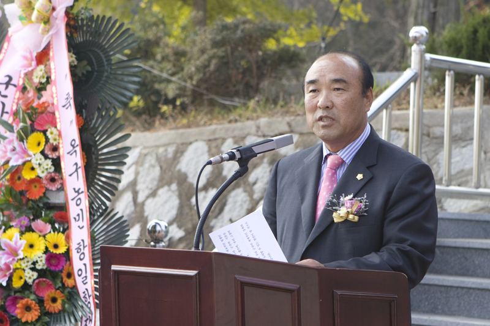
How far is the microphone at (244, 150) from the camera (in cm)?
345.3
